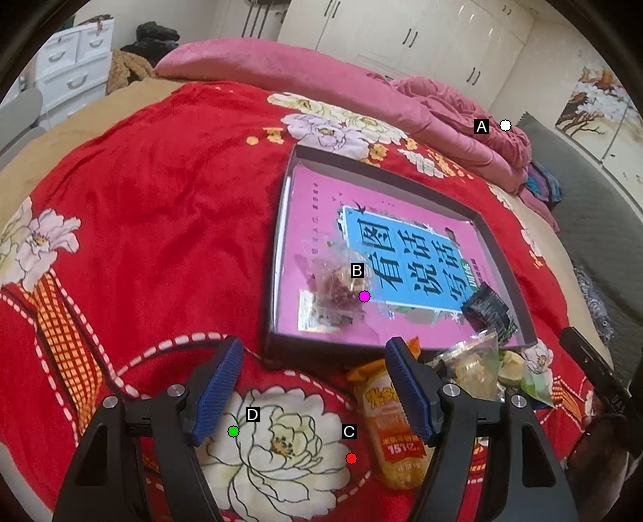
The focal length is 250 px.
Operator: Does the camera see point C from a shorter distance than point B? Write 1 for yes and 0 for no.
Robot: 1
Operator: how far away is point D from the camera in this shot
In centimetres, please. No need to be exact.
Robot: Its depth is about 11 cm.
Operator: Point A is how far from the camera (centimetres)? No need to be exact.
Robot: Approximately 167 cm.
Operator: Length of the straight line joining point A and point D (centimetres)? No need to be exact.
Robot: The distance is about 306 cm.
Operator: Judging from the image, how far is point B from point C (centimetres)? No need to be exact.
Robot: Looks like 11 cm.
